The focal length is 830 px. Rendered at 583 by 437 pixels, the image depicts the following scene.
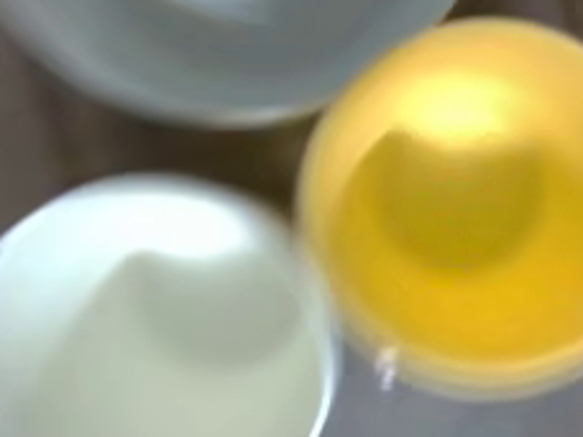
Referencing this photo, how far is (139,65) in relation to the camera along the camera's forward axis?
0.24m

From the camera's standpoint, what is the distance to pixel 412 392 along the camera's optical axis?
0.25 meters

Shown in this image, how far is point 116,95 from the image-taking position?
10.07 inches

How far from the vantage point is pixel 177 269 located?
0.24 meters

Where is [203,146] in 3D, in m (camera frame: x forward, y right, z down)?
(0.255, -0.025, -0.021)

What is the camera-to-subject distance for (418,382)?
0.25 metres

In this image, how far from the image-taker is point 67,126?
259 mm

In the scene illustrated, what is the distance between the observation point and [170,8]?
0.816 ft

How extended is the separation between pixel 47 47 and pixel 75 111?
0.064 ft

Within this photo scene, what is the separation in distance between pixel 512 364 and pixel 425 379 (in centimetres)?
8.4

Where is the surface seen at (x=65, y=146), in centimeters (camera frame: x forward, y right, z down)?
(26.0, -6.6, -2.1)

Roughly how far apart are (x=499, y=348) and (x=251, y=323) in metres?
0.08

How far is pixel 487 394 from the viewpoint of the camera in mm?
251

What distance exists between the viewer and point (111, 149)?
25.8cm

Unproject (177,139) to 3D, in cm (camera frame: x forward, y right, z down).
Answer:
(25.6, -3.3, -2.3)

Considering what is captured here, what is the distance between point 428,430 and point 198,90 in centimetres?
12.3
